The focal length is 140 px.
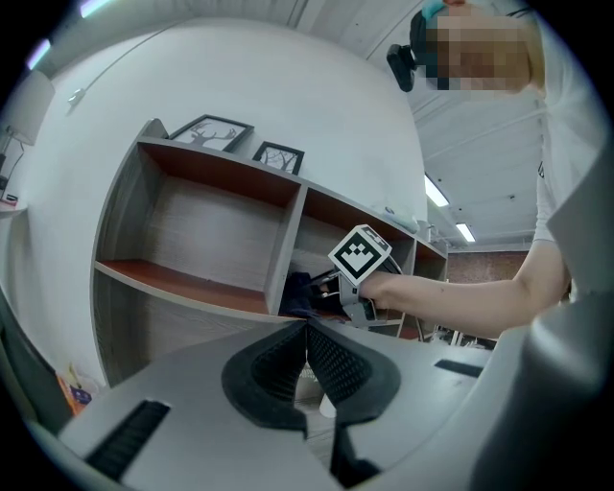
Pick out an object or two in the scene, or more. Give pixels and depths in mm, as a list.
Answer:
- cloth [300, 293]: 273 mm

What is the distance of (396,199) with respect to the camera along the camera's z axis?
493mm

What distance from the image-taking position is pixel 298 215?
21.5cm

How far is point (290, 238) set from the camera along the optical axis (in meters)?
0.210

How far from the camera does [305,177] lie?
0.361 metres

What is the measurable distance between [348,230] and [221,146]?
0.373 meters

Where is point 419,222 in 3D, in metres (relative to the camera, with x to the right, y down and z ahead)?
(0.381, -0.083, 0.418)

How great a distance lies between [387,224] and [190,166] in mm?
409

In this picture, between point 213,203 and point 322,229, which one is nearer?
point 213,203

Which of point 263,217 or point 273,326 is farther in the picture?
point 263,217

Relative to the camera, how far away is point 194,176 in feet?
0.789

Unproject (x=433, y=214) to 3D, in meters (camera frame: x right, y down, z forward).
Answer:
(2.754, -0.705, 2.558)

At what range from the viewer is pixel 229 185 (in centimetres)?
26.3

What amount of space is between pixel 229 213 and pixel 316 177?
0.239 meters

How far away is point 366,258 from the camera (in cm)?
20.0

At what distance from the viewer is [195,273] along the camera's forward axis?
0.864 feet

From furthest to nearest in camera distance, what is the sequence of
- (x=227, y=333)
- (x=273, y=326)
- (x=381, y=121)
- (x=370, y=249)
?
(x=381, y=121) → (x=227, y=333) → (x=370, y=249) → (x=273, y=326)

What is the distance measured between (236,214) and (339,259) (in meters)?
0.240
